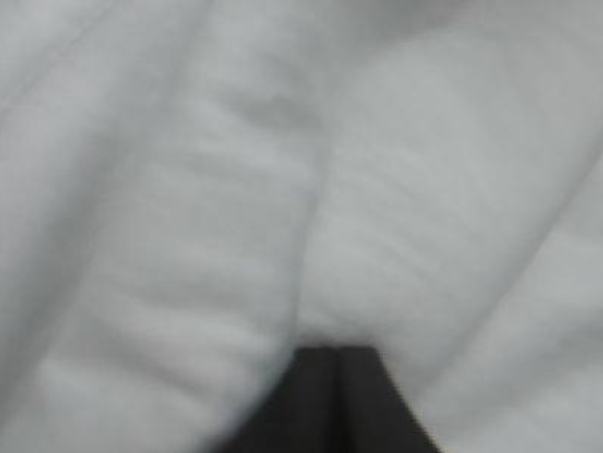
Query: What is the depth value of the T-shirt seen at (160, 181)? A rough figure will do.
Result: Approximately 4 in
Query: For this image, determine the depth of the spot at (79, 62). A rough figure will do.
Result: Approximately 4 in
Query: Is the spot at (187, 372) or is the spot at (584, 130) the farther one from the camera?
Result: The spot at (584, 130)
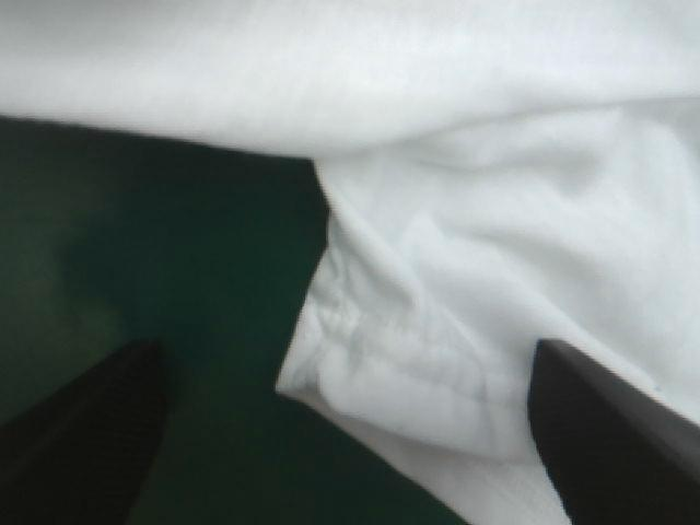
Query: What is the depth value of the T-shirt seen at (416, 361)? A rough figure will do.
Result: Approximately 4 in
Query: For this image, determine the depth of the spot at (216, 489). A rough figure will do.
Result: Approximately 5 in
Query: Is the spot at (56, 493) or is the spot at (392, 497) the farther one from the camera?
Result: The spot at (392, 497)
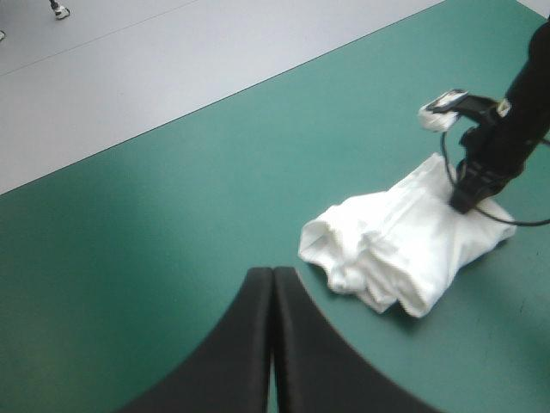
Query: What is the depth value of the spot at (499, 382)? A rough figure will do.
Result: Approximately 17 in
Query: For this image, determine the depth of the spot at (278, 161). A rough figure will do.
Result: Approximately 25 in
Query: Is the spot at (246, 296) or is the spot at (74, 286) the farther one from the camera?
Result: The spot at (74, 286)
